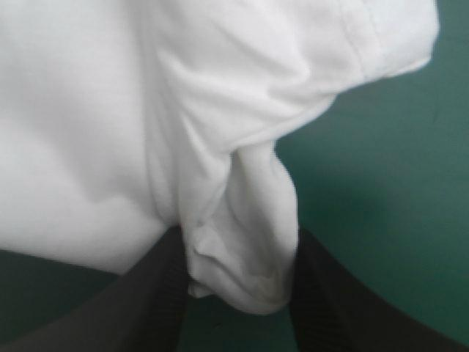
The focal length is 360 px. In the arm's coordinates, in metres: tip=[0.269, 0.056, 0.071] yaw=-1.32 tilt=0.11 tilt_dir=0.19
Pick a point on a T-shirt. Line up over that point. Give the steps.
T-shirt: pixel (111, 110)
Spot straight below the gripper: (237, 254)
Gap right in the image ≈ -0.038 m
Gap up in the image ≈ 0.049 m
Image right, in the arm's axes = (cos(yaw), sin(yaw)) = (cos(-1.32), sin(-1.32)) = (0.248, -0.969)
Image up, in the arm's axes = (-sin(yaw), cos(yaw)) = (0.969, 0.248)
Move = gap right × image right + gap up × image up = -0.038 × (0.248, -0.969) + 0.049 × (0.969, 0.248) = (0.038, 0.049) m
Goal = tip + move = (0.269, 0.056) + (0.038, 0.049) = (0.307, 0.105) m
Length of the move = √(0.038² + 0.049²) = 0.062 m
Already lined up (within 0.02 m)? 0.062 ≥ 0.02, so no
